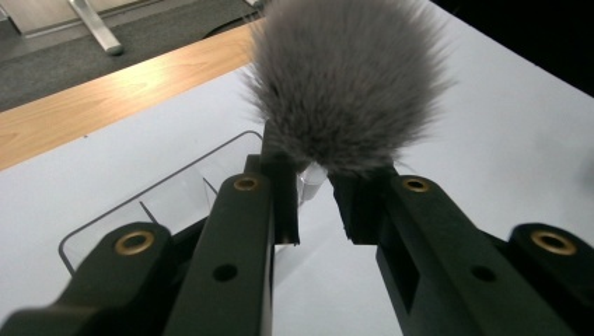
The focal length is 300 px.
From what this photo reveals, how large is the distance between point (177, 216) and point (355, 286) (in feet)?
0.519

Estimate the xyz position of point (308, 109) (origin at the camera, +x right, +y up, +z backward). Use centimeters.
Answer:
(0.3, 1.5, -7.9)

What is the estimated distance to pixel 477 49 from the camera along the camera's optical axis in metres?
0.491

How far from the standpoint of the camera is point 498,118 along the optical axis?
1.326 ft

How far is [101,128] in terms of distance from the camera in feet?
1.115

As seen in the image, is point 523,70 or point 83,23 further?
point 83,23

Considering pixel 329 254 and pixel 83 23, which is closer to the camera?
pixel 329 254

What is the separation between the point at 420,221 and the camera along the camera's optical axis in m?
0.066

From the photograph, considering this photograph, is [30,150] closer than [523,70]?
Yes

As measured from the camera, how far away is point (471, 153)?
0.362 meters

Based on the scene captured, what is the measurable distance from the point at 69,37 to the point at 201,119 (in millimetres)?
1428

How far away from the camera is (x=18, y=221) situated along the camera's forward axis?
0.830ft

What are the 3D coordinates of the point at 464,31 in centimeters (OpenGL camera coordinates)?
(29.1, 23.4, -51.8)

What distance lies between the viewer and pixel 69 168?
286 mm

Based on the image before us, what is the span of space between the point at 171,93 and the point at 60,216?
18.9 centimetres

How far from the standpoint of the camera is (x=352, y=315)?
0.247m

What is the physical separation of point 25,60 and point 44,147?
1.279 m

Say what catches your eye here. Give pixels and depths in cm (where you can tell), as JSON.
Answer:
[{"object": "clear plastic divided tray", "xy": [161, 203]}, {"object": "grey fluffy pompom", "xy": [350, 77], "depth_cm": 7.7}]
